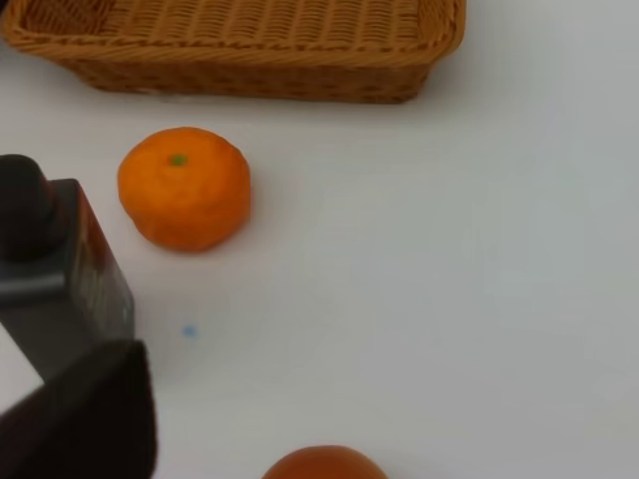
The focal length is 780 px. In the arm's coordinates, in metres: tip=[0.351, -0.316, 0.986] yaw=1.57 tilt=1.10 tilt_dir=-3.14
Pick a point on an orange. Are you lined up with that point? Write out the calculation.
Orange: at (184, 187)
Going straight down, the gripper lands: below the picture
Error right in the picture ≈ -0.132 m
Error up in the picture ≈ 0.222 m
Picture right, in the arm's axes = (cos(yaw), sin(yaw)) = (cos(1.57), sin(1.57)) = (0.001, 1.000)
Picture up, in the arm's axes = (-sin(yaw), cos(yaw)) = (-1.000, 0.001)
Move = error right × picture right + error up × picture up = -0.132 × (0.001, 1.000) + 0.222 × (-1.000, 0.001) = (-0.222, -0.132) m
Goal = tip + move = (0.351, -0.316) + (-0.222, -0.132) = (0.129, -0.448) m
Distance to move = √((-0.222)² + (-0.132)²) = 0.258 m
Lined up (within 0.02 m)? 0.258 ≥ 0.02, so no
